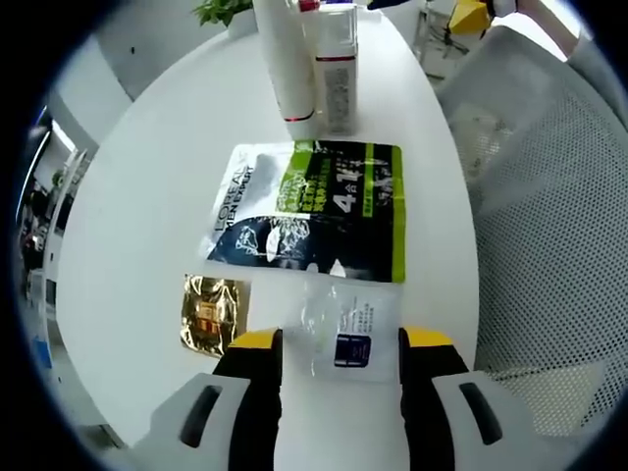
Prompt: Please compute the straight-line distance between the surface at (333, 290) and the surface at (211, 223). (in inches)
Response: Just about 4.6 inches.

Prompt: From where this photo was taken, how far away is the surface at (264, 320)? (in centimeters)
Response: Approximately 12.9 centimeters.

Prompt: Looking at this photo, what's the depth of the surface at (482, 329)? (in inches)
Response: It's about 4.6 inches away.

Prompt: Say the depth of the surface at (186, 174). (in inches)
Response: 7.1 inches or so.

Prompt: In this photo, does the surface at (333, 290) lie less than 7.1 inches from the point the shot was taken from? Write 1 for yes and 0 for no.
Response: 1

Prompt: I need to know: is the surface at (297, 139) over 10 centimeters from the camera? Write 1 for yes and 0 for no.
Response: 1

